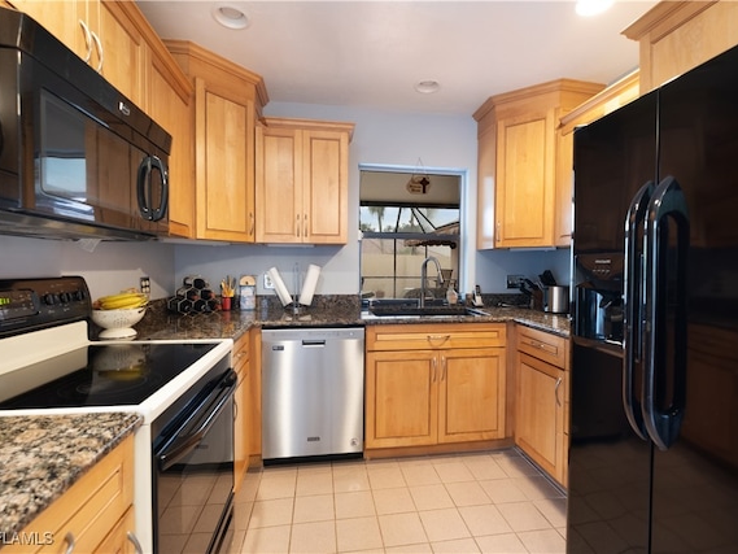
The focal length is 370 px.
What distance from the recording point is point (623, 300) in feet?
3.52

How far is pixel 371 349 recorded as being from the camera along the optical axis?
234 centimetres

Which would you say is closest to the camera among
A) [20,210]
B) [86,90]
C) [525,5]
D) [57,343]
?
[20,210]

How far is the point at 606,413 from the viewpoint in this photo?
47.6 inches

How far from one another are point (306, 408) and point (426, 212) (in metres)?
1.80

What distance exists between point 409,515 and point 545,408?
968 mm

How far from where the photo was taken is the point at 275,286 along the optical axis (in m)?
2.67

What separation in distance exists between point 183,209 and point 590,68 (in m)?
2.53

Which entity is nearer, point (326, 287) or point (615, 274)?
point (615, 274)

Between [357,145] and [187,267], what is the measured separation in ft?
5.17

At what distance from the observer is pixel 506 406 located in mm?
2454

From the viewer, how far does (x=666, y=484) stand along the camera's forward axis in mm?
993

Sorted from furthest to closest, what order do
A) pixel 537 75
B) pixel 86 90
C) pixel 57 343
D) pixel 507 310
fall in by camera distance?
pixel 507 310 → pixel 537 75 → pixel 57 343 → pixel 86 90

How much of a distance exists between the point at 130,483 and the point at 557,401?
6.48 ft

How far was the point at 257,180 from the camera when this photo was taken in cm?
251

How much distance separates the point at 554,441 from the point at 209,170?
2.50m

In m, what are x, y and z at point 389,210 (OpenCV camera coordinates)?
(0.18, -0.54, 3.06)

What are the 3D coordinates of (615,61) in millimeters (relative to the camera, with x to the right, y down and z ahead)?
(1461, -1274, 2168)

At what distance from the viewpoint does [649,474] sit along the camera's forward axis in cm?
104

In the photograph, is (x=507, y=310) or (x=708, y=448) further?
(x=507, y=310)

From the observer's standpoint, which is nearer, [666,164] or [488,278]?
[666,164]

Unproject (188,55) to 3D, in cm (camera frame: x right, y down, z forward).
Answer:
(-100, -123, 210)

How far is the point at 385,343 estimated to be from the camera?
92.4 inches
